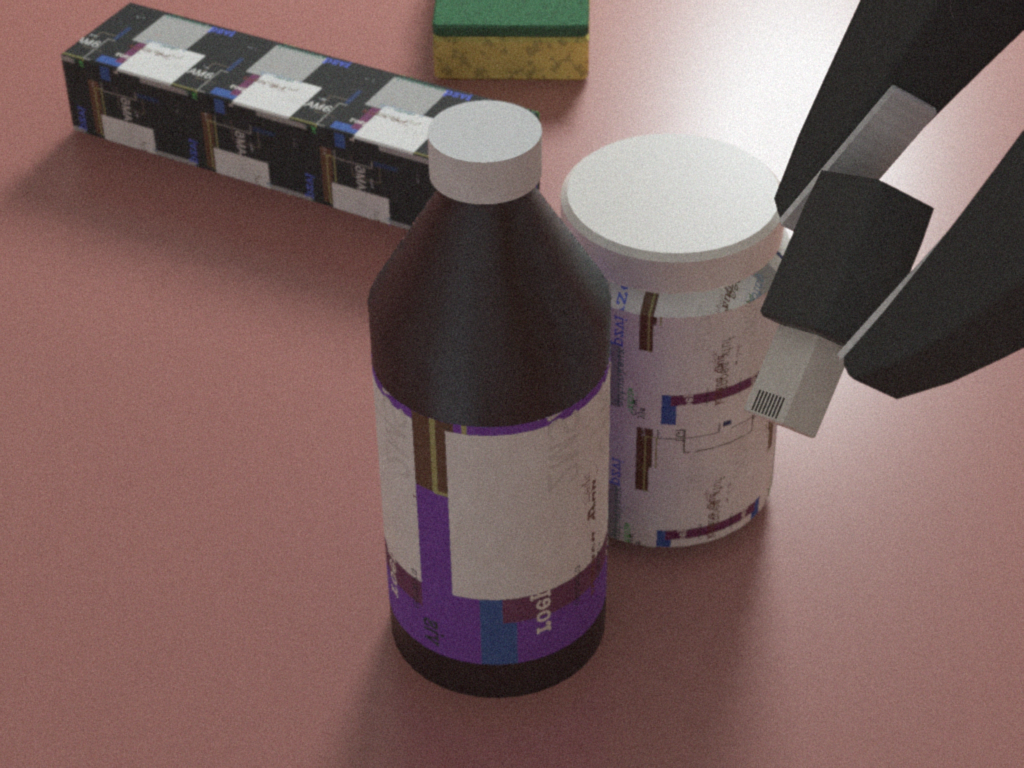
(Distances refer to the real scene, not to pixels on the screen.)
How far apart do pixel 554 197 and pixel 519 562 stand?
27.5 centimetres

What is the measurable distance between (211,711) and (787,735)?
0.570 feet

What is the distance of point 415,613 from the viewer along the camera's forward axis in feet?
2.086

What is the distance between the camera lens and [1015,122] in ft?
2.922

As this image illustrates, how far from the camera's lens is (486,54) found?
91.3 cm

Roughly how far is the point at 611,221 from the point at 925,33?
0.308m

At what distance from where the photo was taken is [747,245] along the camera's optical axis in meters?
0.623

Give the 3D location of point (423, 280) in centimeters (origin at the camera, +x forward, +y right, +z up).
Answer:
(56.7, -2.4, 2.8)

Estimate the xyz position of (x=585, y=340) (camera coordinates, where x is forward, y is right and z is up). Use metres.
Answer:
(0.574, 0.020, 0.012)

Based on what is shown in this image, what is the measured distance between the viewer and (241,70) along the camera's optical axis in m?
0.860

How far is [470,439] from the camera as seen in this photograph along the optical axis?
57.9 cm

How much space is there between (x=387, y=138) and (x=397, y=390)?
0.256 metres

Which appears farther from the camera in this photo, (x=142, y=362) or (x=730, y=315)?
(x=142, y=362)

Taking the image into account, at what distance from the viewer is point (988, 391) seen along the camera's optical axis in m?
0.754

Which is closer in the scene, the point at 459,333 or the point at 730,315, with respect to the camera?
the point at 459,333

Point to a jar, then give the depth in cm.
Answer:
(682, 328), 63.0 cm

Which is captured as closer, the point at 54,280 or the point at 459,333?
the point at 459,333

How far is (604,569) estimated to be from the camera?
646 millimetres

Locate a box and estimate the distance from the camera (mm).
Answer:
[259, 111], 837 mm
